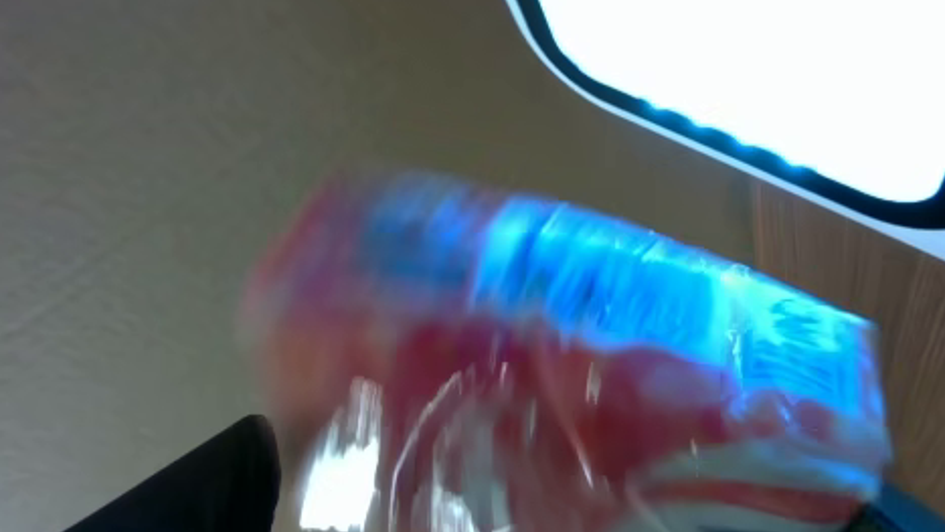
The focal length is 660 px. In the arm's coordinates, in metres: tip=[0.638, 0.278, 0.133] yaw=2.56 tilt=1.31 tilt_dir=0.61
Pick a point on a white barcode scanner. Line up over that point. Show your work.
White barcode scanner: at (871, 15)
Going straight down, the gripper lands at: (905, 175)
Gap right in the picture ≈ -0.023 m
Gap up in the picture ≈ 0.018 m
Picture right, in the arm's axes = (cos(yaw), sin(yaw)) = (cos(2.56), sin(2.56)) = (-0.836, 0.549)
Picture up, in the arm's axes = (-sin(yaw), cos(yaw)) = (-0.549, -0.836)
Move = gap right · picture right + gap up · picture up = -0.023 · (-0.836, 0.549) + 0.018 · (-0.549, -0.836) = (0.009, -0.028) m
New position = tip + move = (0.638, 0.278) + (0.009, -0.028) = (0.647, 0.250) m
Distance to move = √(0.009² + (-0.028)²) = 0.029 m
Lined up already (within 0.02 m)? 0.029 ≥ 0.02, so no
